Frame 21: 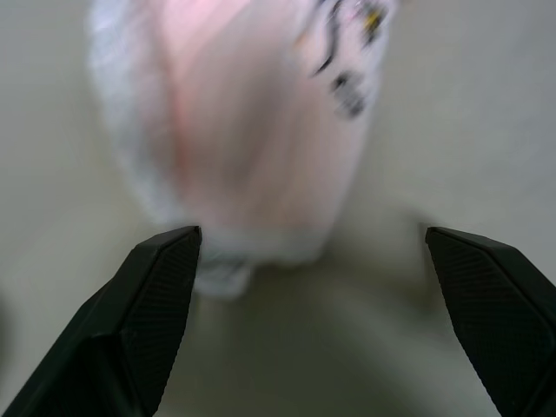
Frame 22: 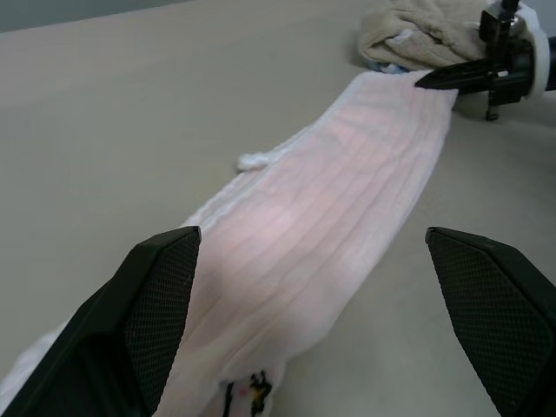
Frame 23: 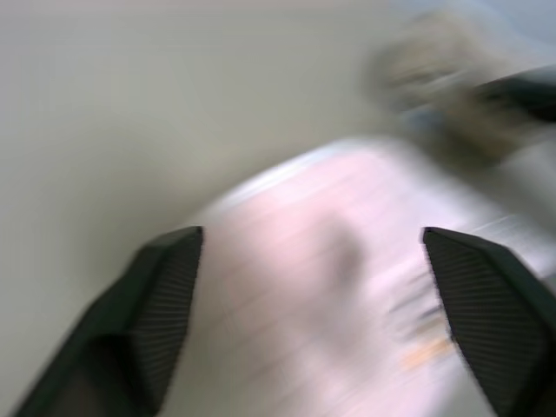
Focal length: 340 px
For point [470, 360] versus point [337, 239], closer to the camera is point [470, 360].
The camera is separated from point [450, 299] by 8.7 centimeters.
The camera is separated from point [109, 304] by 6.2 centimeters.
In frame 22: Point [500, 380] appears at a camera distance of 7.0 centimeters.
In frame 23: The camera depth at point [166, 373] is 7.2 centimeters.
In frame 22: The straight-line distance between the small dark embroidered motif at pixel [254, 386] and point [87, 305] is 12.2 centimeters.
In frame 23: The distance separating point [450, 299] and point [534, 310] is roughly 2.6 centimeters.
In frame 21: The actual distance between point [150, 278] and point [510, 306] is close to 7.0 centimeters.
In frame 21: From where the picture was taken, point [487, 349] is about 7.1 centimeters away.
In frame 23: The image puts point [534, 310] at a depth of 6.1 centimeters.
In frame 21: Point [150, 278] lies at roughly 6.7 centimeters from the camera.
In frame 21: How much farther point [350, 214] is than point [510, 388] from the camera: 4.6 centimeters.
